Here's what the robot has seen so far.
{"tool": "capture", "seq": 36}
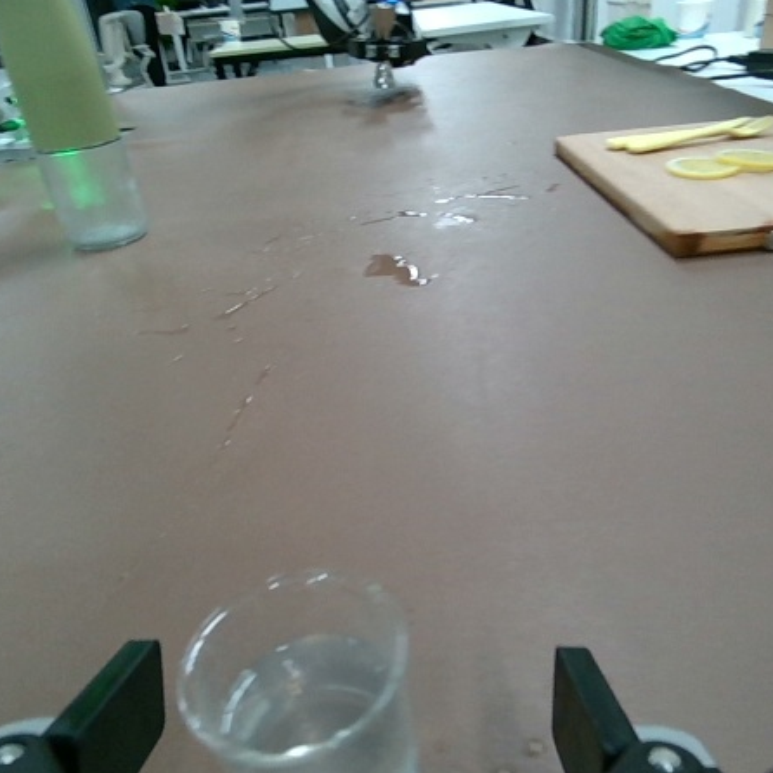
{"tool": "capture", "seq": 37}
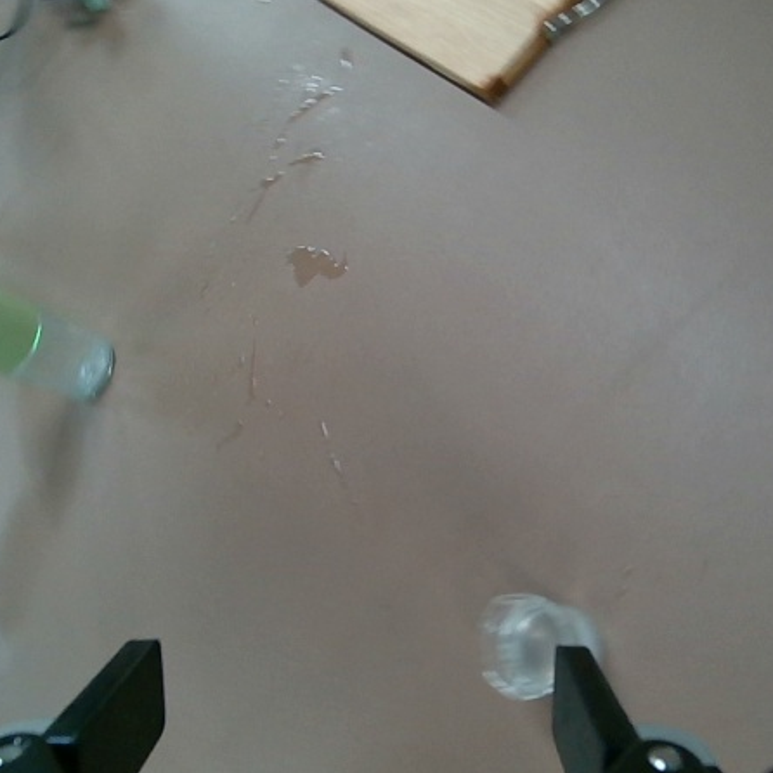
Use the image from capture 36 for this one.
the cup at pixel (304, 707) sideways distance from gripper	0.018m left
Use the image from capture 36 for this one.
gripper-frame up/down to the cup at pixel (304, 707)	0.025m down
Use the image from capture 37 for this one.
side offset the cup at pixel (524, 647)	0.079m right
